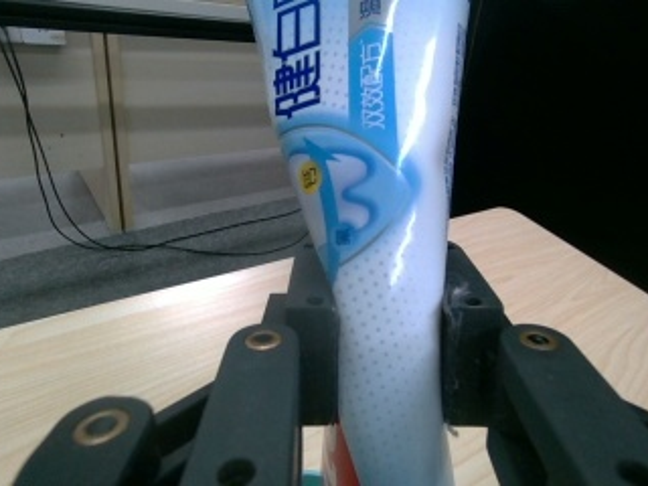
Could you figure out which of the point at (61, 367) and the tube at (381, 252) is farther away? Return JSON. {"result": "point at (61, 367)"}
Pick the farther one: the point at (616, 308) or the point at (509, 244). Return JSON. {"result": "point at (509, 244)"}
Next: depth of the point at (187, 33) minus depth of the point at (292, 426). (in cm) Return JSON. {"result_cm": 79.1}
farther from camera: the point at (272, 329) than the point at (152, 79)? Return JSON. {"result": false}
